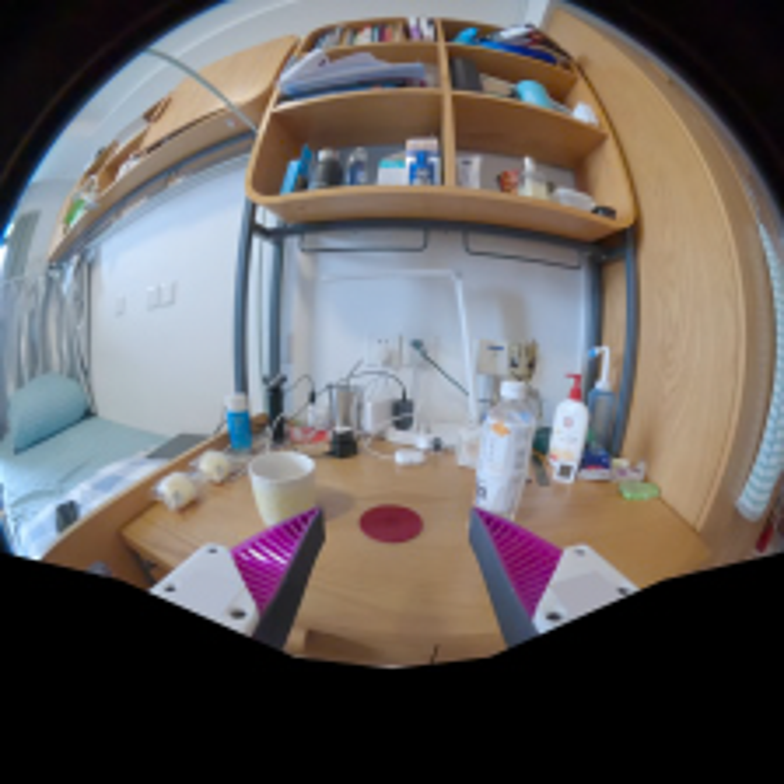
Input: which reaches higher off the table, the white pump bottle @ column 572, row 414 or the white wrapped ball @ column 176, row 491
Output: The white pump bottle
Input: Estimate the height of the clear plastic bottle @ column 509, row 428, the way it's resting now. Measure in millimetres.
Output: 199 millimeters
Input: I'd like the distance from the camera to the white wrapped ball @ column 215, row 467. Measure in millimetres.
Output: 438 millimeters
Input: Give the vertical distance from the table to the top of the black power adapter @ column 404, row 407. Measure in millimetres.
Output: 89 millimeters
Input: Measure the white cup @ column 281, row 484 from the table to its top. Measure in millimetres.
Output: 84 millimeters
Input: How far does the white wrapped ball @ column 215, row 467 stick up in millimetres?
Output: 48 millimeters
